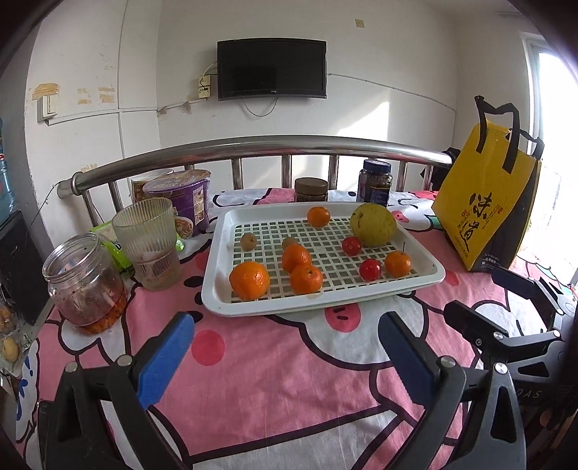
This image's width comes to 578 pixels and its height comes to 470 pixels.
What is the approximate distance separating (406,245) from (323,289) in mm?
174

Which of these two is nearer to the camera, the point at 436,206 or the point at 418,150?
the point at 436,206

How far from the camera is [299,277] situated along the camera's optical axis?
240 mm

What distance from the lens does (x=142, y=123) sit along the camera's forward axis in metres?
1.031

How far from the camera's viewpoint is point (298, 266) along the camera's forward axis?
0.252 meters

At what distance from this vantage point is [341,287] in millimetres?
264

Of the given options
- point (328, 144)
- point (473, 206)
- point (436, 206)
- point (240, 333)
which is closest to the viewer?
point (240, 333)

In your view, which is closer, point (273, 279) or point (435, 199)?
point (273, 279)

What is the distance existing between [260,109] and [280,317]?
1530 millimetres

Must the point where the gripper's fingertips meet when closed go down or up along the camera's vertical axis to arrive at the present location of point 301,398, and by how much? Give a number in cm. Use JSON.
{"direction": "down", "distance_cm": 9.5}

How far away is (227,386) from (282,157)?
569 mm

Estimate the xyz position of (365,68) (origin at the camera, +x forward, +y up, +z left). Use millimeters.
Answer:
(1194, 1384, -608)

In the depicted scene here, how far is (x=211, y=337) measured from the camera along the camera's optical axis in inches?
8.44

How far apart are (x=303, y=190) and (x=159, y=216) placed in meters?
0.285

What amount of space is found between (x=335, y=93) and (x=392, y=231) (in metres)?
1.500

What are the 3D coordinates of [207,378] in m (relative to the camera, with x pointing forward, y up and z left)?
(0.174, -0.121, 0.073)

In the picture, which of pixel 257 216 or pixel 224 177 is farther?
pixel 224 177

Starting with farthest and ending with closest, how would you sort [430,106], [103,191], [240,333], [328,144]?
1. [430,106]
2. [103,191]
3. [328,144]
4. [240,333]

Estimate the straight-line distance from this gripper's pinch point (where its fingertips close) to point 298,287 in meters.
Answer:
0.110

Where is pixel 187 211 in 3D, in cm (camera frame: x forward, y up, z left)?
(34.9, 6.4, 16.8)

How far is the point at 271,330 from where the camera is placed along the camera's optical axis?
227 mm

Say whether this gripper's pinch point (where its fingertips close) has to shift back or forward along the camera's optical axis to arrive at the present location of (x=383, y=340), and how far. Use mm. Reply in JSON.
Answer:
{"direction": "back", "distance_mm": 30}

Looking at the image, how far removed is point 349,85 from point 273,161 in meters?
0.853

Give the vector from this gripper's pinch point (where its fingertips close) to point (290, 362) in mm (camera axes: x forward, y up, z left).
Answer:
(64, -73, -5)

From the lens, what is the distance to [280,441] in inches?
5.03

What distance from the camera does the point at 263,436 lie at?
0.130 metres

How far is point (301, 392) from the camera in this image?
167mm
